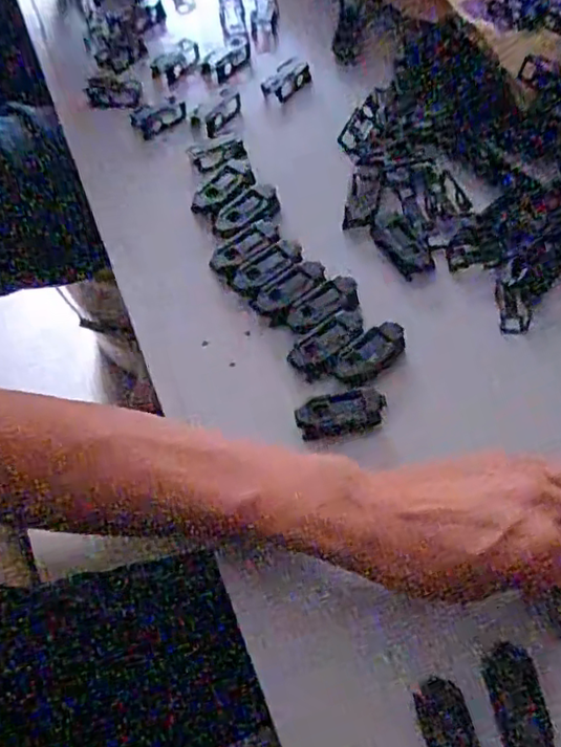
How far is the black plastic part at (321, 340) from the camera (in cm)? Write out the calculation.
Opposite edges: (290, 364), (362, 315)
Actual size ≈ 5.2 cm
Size in pixels = √((362 − 290)² + (364 − 315)²) = 87 px
Focal length ≈ 640 px
Distance = focal length × actual size / size in pixels = 640 × 5.2 / 87 = 38.3 cm
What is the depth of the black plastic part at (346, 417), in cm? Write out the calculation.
Opposite edges: (295, 423), (386, 405)
Actual size ≈ 5.3 cm
Size in pixels = √((386 − 295)² + (423 − 405)²) = 93 px
Distance = focal length × actual size / size in pixels = 640 × 5.3 / 93 = 36.5 cm
